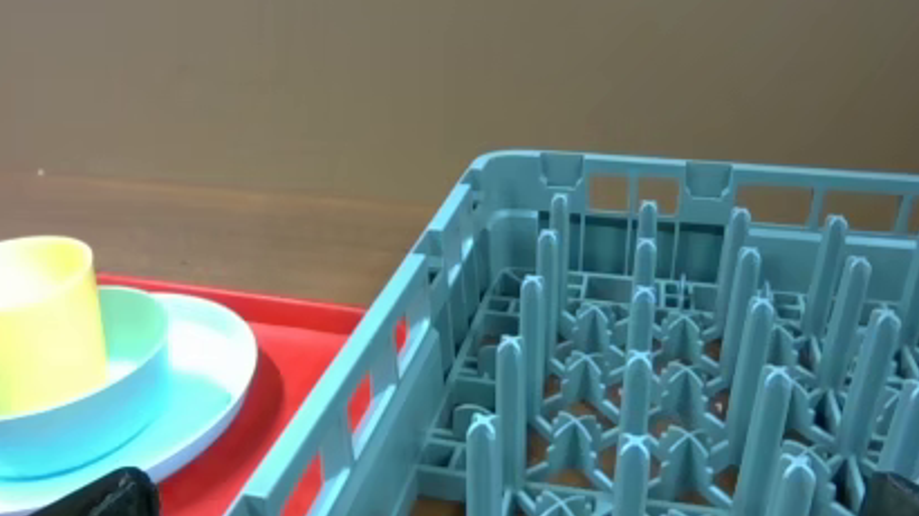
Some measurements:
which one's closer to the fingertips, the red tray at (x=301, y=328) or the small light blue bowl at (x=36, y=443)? the small light blue bowl
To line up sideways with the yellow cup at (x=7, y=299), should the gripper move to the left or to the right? left
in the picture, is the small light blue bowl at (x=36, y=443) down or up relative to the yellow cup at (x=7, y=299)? down
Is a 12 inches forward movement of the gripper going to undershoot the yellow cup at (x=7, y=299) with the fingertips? no
